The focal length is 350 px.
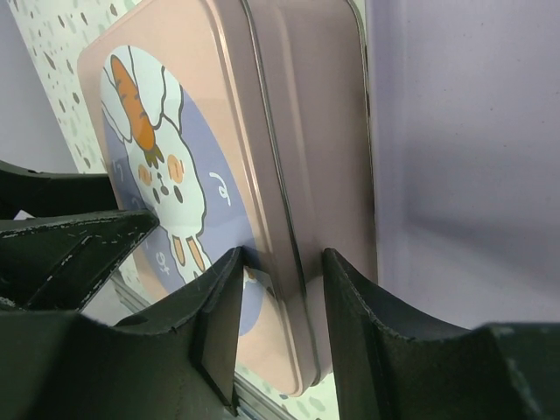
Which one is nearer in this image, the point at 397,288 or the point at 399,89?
the point at 399,89

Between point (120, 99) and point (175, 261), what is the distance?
9.4 centimetres

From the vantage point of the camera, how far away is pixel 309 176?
0.131m

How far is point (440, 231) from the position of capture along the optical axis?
150mm

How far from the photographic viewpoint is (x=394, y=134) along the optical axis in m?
0.147

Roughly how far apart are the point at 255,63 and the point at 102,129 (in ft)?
0.512

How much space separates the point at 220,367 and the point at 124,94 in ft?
0.467

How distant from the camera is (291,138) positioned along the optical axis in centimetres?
12.3

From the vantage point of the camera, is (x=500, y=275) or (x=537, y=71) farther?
(x=500, y=275)

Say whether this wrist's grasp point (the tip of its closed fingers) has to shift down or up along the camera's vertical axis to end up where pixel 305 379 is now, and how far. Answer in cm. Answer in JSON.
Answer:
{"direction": "down", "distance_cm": 5.6}

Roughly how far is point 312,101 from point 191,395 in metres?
0.101

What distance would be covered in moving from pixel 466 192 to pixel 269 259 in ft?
0.268

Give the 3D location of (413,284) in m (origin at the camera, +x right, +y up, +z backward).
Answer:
(0.063, -0.035, -0.171)

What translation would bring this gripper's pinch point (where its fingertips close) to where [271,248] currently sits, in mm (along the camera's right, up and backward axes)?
(-4, 6, 23)

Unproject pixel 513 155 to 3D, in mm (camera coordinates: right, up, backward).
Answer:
(79, 21, -119)

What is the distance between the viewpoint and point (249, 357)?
0.177 m

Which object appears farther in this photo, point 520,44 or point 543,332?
point 520,44

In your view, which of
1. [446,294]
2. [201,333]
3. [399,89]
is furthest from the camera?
[446,294]

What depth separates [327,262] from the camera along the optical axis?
0.129 metres

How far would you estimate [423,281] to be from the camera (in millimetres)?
166

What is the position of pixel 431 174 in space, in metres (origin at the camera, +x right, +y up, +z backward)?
(0.060, 0.017, -0.142)

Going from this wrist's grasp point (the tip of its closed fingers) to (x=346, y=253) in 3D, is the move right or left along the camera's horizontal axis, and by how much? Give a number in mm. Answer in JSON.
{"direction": "right", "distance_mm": 29}

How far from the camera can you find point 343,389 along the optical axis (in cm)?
9.6

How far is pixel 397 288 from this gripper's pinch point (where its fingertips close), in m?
0.068

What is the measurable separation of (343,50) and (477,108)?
5.4 centimetres

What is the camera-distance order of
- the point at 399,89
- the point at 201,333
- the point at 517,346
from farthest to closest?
1. the point at 399,89
2. the point at 201,333
3. the point at 517,346

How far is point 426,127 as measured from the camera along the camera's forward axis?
5.35 inches
